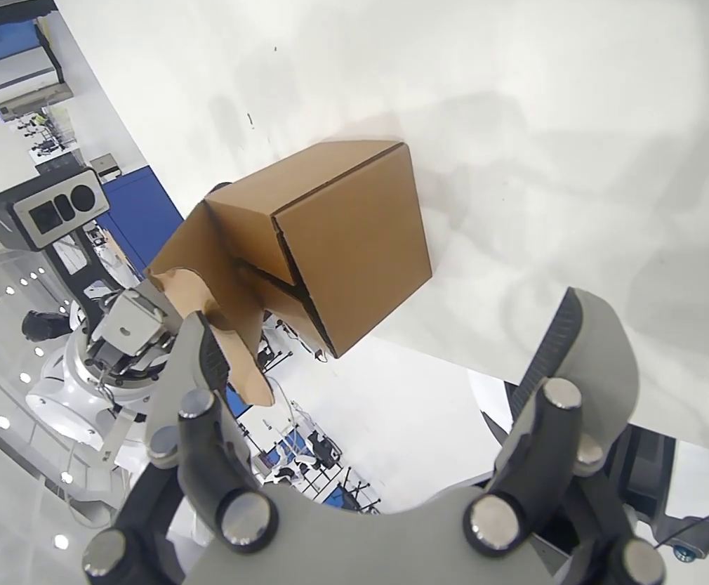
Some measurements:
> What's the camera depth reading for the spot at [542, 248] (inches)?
That's 5.6 inches.
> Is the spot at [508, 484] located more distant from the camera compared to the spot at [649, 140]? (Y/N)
N
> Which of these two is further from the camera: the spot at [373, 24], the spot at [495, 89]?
The spot at [373, 24] is further.
